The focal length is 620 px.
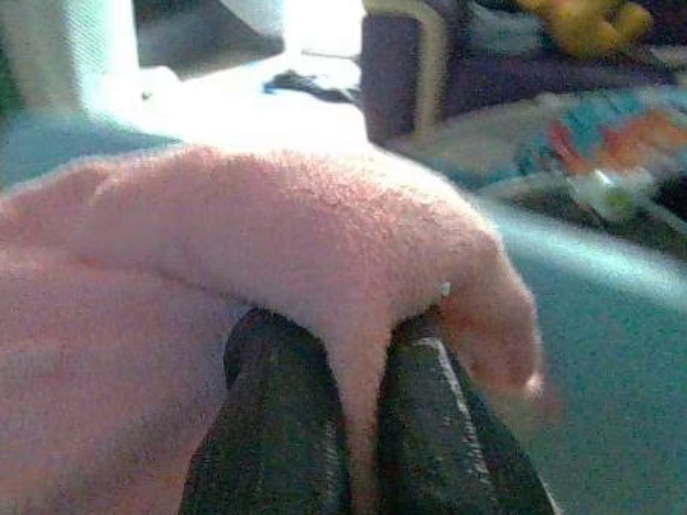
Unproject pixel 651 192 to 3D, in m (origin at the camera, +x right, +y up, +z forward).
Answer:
(0.475, 0.100, 1.004)

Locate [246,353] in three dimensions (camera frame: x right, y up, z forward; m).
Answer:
(-0.011, -0.011, 0.072)

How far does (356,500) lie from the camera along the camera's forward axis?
0.211ft

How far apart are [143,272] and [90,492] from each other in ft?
0.12

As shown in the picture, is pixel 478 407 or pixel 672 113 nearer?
pixel 478 407

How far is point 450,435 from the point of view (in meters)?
0.06

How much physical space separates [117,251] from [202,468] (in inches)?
2.08

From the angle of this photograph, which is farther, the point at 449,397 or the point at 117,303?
the point at 117,303

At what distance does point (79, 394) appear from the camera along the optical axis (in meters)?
0.09

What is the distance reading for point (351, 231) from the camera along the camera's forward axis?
0.244 feet

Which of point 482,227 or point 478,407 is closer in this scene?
point 478,407

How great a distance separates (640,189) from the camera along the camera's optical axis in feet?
3.26

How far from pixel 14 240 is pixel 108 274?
2.9 centimetres

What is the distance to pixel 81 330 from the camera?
0.321 feet

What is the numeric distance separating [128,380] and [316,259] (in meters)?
0.04

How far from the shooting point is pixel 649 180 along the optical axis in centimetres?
100.4

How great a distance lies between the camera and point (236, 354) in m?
0.08

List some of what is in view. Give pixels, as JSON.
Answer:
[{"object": "dark armchair", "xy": [443, 60]}, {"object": "yellow plush toy", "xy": [579, 5]}]
